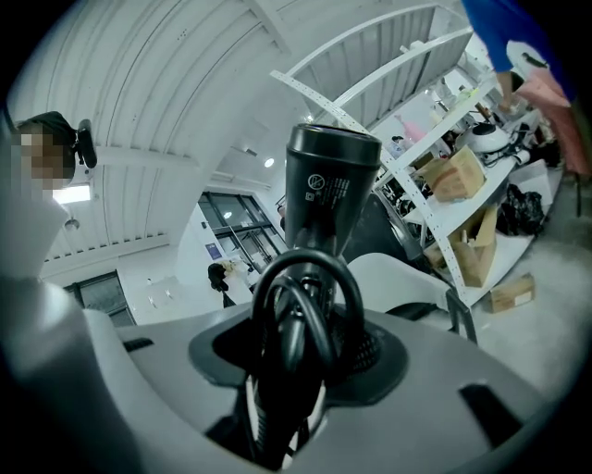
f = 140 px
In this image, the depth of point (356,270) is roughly 0.56 m.
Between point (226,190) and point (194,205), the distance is 3.81 m.
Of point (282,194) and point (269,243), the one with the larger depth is point (282,194).
